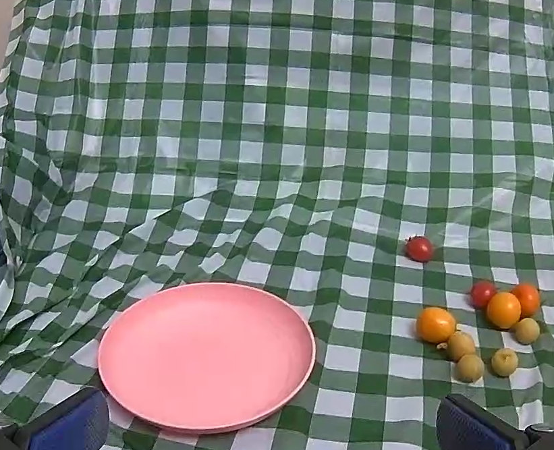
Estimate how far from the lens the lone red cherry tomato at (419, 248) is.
60.0 cm
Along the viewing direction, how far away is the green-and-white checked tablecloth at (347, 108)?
73.2 cm
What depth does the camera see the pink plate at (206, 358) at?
45.7 cm
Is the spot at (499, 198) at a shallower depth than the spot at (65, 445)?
No
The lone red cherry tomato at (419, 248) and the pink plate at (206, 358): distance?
29.5 cm
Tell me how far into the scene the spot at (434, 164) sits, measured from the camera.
68.8 cm
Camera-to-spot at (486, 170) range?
65.7 cm
